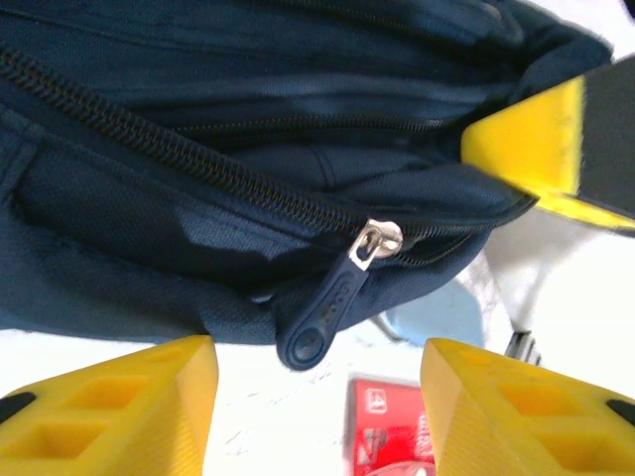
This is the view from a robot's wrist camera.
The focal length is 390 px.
Q1. Which sits further from the lens, the point at (x=327, y=407) or the point at (x=494, y=314)?
A1. the point at (x=494, y=314)

Q2. Is the point at (x=425, y=35) more distant from the camera than 6.4 centimeters?
A2. yes

Q3. Checking: how far is the point at (x=406, y=179) from my camera right now? Use centimetres.
A3. 11.9 centimeters

Q4. How far is the point at (x=208, y=373) away from the point at (x=327, y=407)? Use centimetres.
A4. 21.8 centimeters

